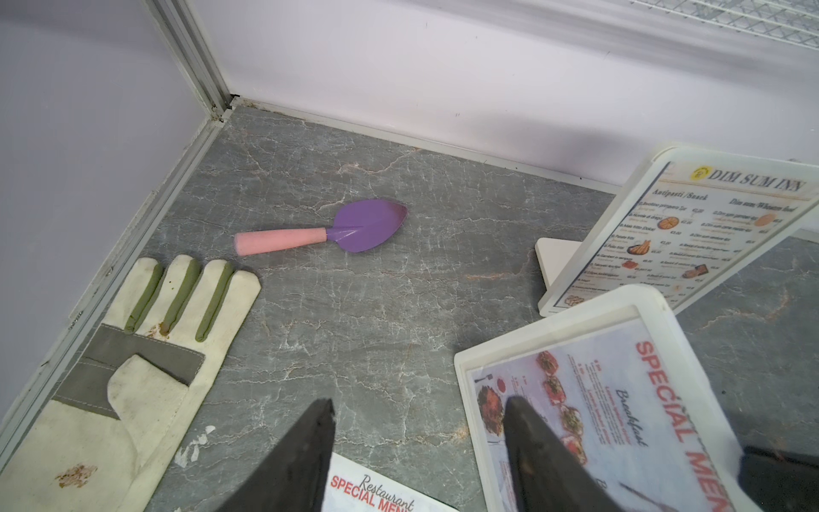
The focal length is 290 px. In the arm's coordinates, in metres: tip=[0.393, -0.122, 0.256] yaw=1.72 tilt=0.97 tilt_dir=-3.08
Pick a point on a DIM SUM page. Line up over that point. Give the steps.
DIM SUM page: at (709, 230)
Spot straight below the gripper: (383, 416)
Gap right in the picture: about 0.284 m
Gap up in the picture: about 0.141 m
Picture right, in the arm's axes = (cos(yaw), sin(yaw)) = (cos(1.72), sin(1.72)) = (-0.149, 0.989)
Picture up, in the arm's axes = (-sin(yaw), cos(yaw)) = (-0.989, -0.149)
Move = gap right * picture right + gap up * picture up = 0.284 * (-0.149, 0.989) + 0.141 * (-0.989, -0.149) = (-0.182, 0.260) m
Goal = tip + move = (0.393, -0.122) + (-0.182, 0.260) = (0.211, 0.138) m
Length of the move = sqrt((-0.182)^2 + 0.260^2) = 0.317 m
Already lined up (within 0.02 m)? 0.317 >= 0.02, so no
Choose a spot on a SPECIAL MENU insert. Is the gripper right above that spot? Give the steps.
SPECIAL MENU insert: at (576, 399)
Spot straight below the gripper: (383, 416)
Gap right in the picture: about 0.118 m
Gap up in the picture: about 0.009 m
Picture right, in the arm's axes = (cos(yaw), sin(yaw)) = (cos(1.72), sin(1.72)) = (-0.149, 0.989)
Picture up, in the arm's axes = (-sin(yaw), cos(yaw)) = (-0.989, -0.149)
Move = gap right * picture right + gap up * picture up = 0.118 * (-0.149, 0.989) + 0.009 * (-0.989, -0.149) = (-0.026, 0.115) m
Goal = tip + move = (0.393, -0.122) + (-0.026, 0.115) = (0.367, -0.007) m
Length of the move = sqrt((-0.026)^2 + 0.115^2) = 0.118 m
Lined up (within 0.02 m)? 0.118 >= 0.02, so no
